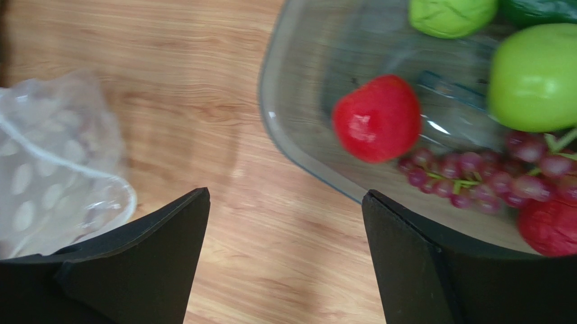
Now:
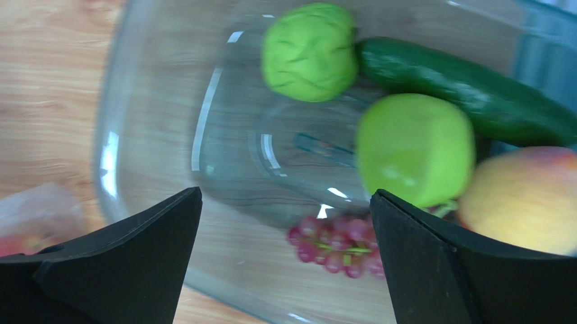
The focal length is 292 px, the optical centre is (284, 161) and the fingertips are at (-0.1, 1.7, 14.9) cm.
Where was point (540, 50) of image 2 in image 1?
out of view
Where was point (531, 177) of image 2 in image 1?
out of view
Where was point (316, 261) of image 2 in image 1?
[424, 188]
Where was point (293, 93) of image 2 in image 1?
[434, 26]
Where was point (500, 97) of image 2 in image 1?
out of view
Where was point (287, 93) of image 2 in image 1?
[427, 27]
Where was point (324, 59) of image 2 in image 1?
out of view
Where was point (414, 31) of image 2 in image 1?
out of view
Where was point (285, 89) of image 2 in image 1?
[426, 23]
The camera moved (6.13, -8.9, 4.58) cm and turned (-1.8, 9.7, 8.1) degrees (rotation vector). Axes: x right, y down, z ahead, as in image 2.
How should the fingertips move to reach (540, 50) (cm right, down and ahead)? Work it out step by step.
Match in image 1: out of view, so can't triangulate
Depth by eye ≈ 23.0 cm
Right of the camera ≈ 20.5 cm
Down from the camera ≈ -8.8 cm
Offset = (right, down, depth) - fingertips = (20.5, -8.8, 23.0) - (-0.1, 1.7, 14.9) = (20.6, -10.5, 8.1) cm
Would closing now pinch that exact spot? no
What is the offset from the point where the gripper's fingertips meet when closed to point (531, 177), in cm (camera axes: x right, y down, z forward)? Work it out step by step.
Match in image 1: out of view, so can't triangulate
Depth by eye ≈ 17.8 cm
Right of the camera ≈ 15.3 cm
Down from the camera ≈ 1.1 cm
Offset = (right, down, depth) - fingertips = (15.3, 1.1, 17.8) - (-0.1, 1.7, 14.9) = (15.4, -0.6, 2.9) cm
Would closing now pinch that exact spot? no
